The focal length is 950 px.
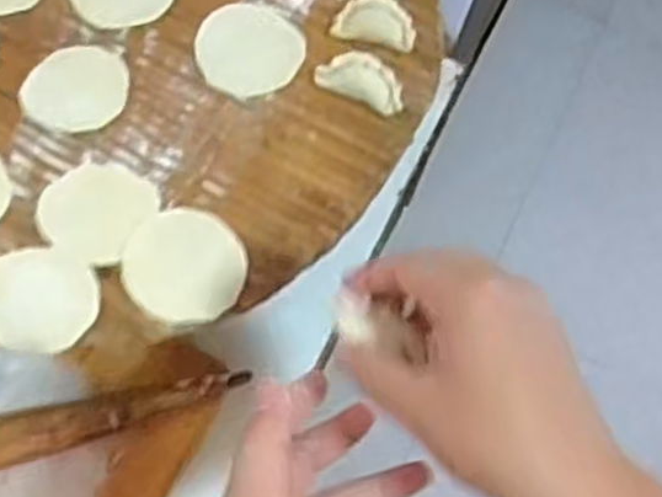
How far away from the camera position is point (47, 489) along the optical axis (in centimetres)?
58.6

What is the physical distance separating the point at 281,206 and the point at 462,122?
1079mm

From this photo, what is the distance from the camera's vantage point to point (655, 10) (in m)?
1.866

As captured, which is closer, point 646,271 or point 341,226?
point 341,226

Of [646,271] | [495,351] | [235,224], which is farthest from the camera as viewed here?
[646,271]

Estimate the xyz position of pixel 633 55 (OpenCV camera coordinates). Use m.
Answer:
(0.567, -0.365, 1.846)

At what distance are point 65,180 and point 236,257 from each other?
0.379 feet

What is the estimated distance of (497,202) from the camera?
1595mm

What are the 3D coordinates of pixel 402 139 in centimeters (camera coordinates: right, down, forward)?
(4.5, -7.0, 61.3)

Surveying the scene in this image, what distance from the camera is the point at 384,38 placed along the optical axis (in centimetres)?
62.6

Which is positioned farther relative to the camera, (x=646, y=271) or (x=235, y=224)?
(x=646, y=271)

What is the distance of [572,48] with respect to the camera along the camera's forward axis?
169.6 centimetres

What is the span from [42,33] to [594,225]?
1168 mm

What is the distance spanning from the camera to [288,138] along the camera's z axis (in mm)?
597

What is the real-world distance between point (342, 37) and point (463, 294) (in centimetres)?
31.9

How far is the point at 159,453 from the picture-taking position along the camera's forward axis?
60.3cm

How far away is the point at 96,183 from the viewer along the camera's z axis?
566 mm

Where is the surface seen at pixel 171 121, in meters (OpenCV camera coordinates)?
(-0.101, -0.081, 0.593)

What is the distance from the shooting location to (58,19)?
2.012 ft

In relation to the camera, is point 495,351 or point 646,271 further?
point 646,271

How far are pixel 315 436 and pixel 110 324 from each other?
171 millimetres

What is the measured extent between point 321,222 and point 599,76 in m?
1.324

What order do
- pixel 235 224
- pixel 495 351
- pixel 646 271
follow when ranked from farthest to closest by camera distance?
1. pixel 646 271
2. pixel 235 224
3. pixel 495 351
